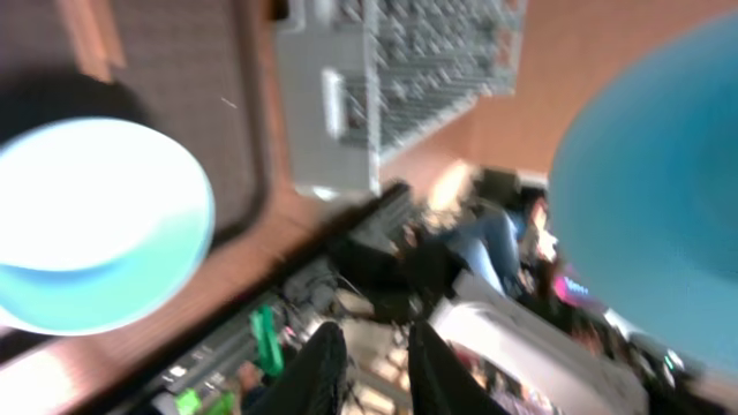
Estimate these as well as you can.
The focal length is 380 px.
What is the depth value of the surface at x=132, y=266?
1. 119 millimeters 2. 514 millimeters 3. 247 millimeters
3.
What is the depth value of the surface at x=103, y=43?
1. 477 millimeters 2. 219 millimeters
2.
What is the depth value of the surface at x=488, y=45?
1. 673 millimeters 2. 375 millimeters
1.
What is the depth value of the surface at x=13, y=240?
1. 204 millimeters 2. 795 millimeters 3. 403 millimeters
1.
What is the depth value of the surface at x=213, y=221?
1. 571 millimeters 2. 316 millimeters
2.
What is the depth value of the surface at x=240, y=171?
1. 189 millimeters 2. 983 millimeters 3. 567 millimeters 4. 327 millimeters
4.
